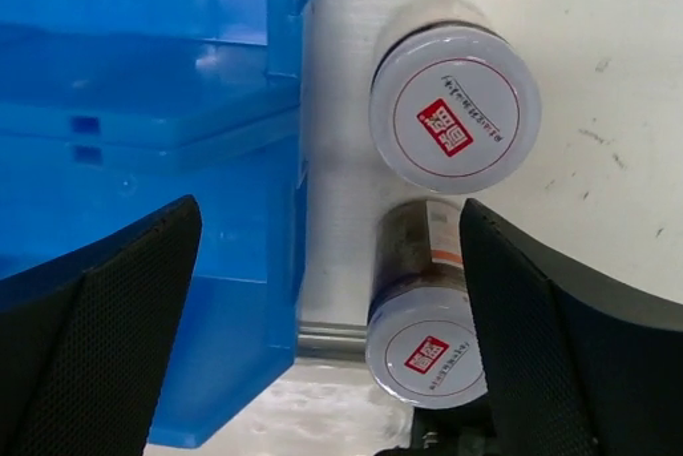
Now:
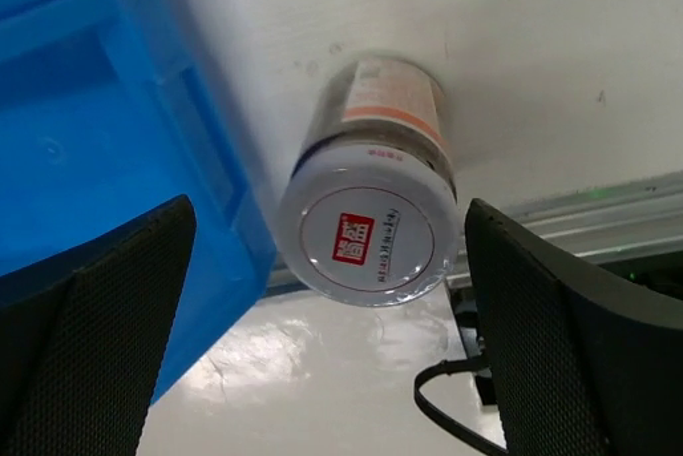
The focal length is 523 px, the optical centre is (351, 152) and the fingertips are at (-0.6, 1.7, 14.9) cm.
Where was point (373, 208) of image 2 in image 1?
[452, 337]
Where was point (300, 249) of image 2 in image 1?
[384, 356]
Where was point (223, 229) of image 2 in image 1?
[286, 306]
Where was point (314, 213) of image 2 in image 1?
[405, 332]
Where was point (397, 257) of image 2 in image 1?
[452, 374]
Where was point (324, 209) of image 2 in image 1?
[415, 331]
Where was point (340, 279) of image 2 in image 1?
[401, 381]
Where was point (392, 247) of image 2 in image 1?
[451, 367]
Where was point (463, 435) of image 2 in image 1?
out of view
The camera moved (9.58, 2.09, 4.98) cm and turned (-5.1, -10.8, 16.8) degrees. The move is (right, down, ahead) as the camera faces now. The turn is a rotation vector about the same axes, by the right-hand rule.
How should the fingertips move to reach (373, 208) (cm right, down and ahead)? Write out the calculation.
Same point in image 1: (452, 337)
Lens distortion: small
Without the rotation = (452, 337) rotated by (5.1, 10.8, -16.8) degrees = (600, 244)
Disparity in x = 600 − 373 = 227 px
Pixels from centre = 600 − 351 = 249 px
Depth = (focal length × move right − pixels from centre × move ahead) / disparity = (523 × 9.58 − 249 × 4.98) / 227 = (5010.34 − 1240.02) / 227 = 3770.32 / 227 = 16.6 cm
Right of the camera = (x − centre x) × depth / focal length = (373 − 351) × 16.6 / 523 = 0.7 cm
Down from the camera = (y − centre y) × depth / focal length = (208 − 152) × 16.6 / 523 = 1.8 cm
Offset = (right, down, depth) − fingertips = (0.7, 1.8, 16.6) − (-0.6, 1.7, 14.9) = (1.3, 0.1, 1.7) cm
Between the fingers? maybe
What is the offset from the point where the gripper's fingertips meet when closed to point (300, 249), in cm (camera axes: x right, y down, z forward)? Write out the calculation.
Same point in image 1: (384, 356)
Lens distortion: small
Without the rotation = (384, 356) rotated by (5.1, 10.8, -16.8) degrees = (534, 279)
Disparity in x = 534 − 300 = 234 px
Pixels from centre = 534 − 351 = 183 px
Depth = (focal length × move right − pixels from centre × move ahead) / disparity = (523 × 9.58 − 183 × 4.98) / 234 = (5010.34 − 911.34) / 234 = 4099 / 234 = 17.5 cm
Right of the camera = (x − centre x) × depth / focal length = (300 − 351) × 17.5 / 523 = -1.7 cm
Down from the camera = (y − centre y) × depth / focal length = (249 − 152) × 17.5 / 523 = 3.2 cm
Offset = (right, down, depth) − fingertips = (-1.7, 3.2, 17.5) − (-0.6, 1.7, 14.9) = (-1.1, 1.5, 2.6) cm
Between the fingers? no
